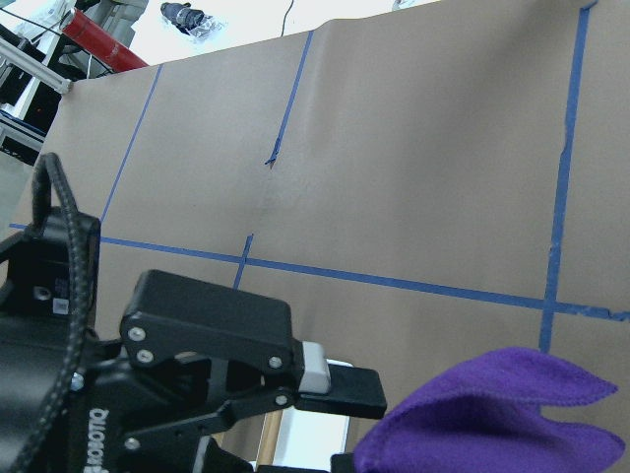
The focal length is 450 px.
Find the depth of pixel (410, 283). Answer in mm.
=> It's roughly 516 mm from the lens.
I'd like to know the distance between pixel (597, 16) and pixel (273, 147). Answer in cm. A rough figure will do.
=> ~45 cm
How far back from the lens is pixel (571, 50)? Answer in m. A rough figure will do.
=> That's 0.51 m.
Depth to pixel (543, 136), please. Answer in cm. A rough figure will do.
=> About 49 cm from the camera.
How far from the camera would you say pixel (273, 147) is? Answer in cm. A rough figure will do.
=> I'd say 72 cm.
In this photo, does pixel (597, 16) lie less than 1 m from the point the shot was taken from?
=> yes
